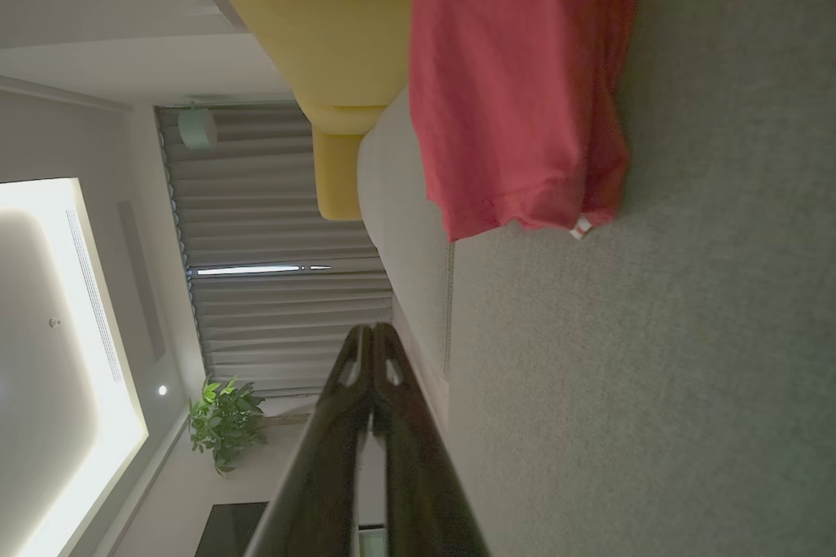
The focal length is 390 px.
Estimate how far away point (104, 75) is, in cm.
207.7
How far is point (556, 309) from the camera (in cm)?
19.4
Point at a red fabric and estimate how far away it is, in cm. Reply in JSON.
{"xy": [515, 51], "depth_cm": 15.5}
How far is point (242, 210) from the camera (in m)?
3.589
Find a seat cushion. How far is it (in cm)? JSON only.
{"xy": [421, 292], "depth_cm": 67.3}
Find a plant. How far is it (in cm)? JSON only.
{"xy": [226, 414], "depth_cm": 331.7}
